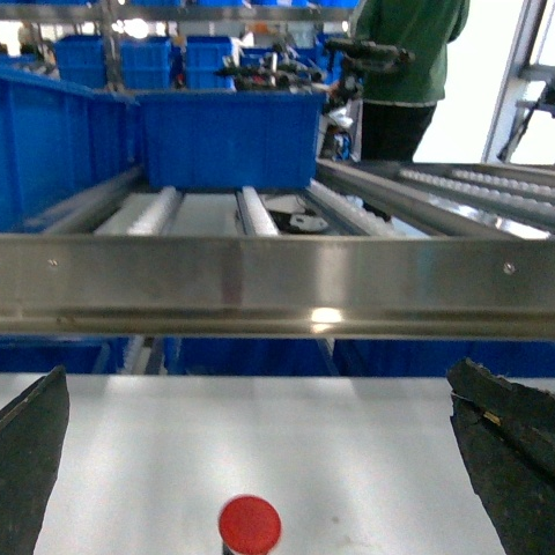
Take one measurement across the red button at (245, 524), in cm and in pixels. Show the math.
Physical size: about 3.8 cm
Endpoints: (219, 524), (281, 524)
Apparent size = 281 - 219 = 62 px
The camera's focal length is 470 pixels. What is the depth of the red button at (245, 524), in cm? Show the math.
Distance from the camera = focal length * physical size / apparent size = 470 * 3.8 / 62 = 28.8 cm
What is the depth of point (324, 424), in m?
0.454
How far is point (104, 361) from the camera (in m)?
1.018
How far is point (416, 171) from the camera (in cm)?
131.4
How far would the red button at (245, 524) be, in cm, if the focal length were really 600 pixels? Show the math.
Distance from the camera = focal length * physical size / apparent size = 600 * 3.8 / 62 = 36.8 cm
